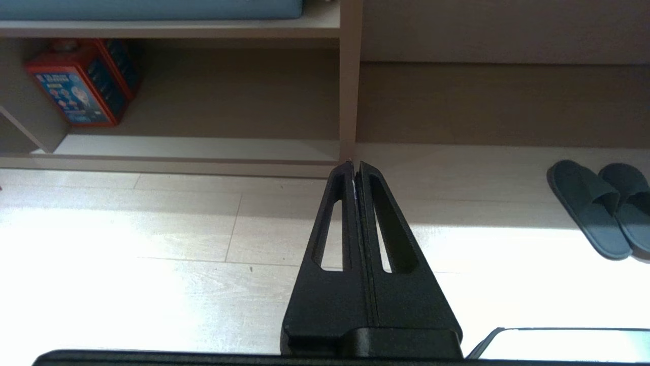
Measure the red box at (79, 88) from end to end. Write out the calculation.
Real span ≈ 16.3 cm
Edges: (56, 104), (109, 69)
Span in pixels = √((109 - 56)² + (104 - 69)²) = 64 px
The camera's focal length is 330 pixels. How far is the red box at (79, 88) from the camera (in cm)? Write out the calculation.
Distance = focal length × real span / span in pixels = 330 × 16.3 / 64 = 84.0 cm
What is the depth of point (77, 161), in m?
0.902
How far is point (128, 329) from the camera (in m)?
0.692
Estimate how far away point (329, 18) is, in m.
0.579
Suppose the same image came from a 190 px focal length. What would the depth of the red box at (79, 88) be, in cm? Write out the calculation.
Distance = focal length × real span / span in pixels = 190 × 16.3 / 64 = 48.4 cm
